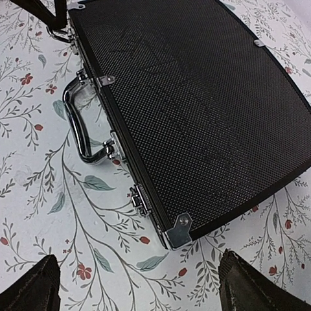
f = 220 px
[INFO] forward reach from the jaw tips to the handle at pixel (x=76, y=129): 15.3 centimeters.
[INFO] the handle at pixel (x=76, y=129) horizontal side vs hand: Left.
